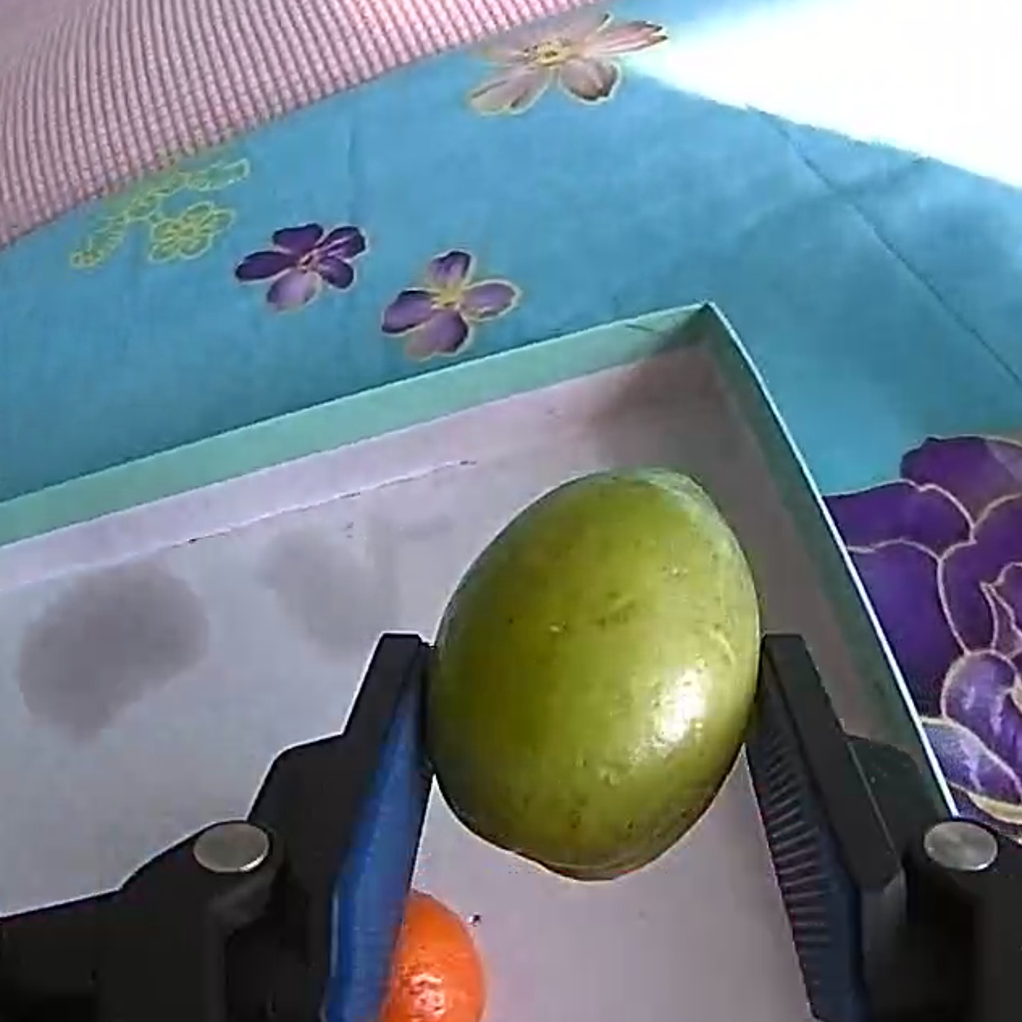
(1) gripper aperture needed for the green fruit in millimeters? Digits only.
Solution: 38
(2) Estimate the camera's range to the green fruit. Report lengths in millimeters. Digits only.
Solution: 102
